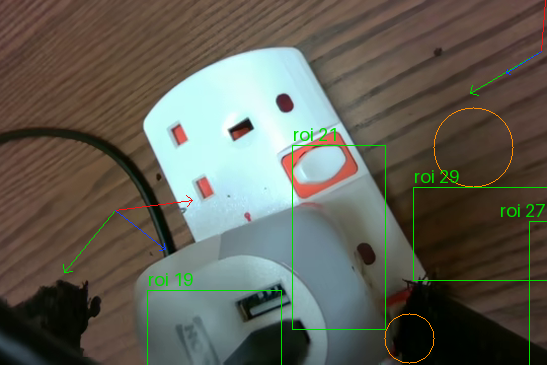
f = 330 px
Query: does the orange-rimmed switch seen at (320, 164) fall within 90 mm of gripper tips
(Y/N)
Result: Y
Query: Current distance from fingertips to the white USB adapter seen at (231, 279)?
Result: 18 mm
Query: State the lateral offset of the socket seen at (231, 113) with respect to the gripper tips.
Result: Left: 6 mm
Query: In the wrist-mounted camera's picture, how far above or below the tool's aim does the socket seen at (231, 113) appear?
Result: Up: 45 mm
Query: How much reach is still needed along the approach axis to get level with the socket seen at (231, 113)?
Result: 43 mm
